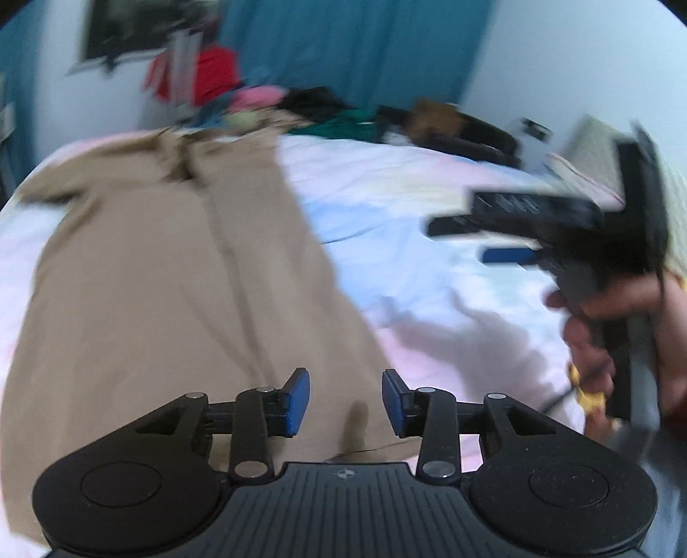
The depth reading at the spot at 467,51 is 1.52 metres.
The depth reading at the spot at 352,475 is 0.06 metres.
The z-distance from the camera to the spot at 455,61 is 1.56 metres.
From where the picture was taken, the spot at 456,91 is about 1.74 metres away.
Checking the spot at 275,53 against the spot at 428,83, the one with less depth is the spot at 275,53.
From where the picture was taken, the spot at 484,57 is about 1.51 metres away.
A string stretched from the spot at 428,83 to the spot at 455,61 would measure 0.28 metres.
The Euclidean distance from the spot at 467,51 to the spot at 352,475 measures 2.37 metres.
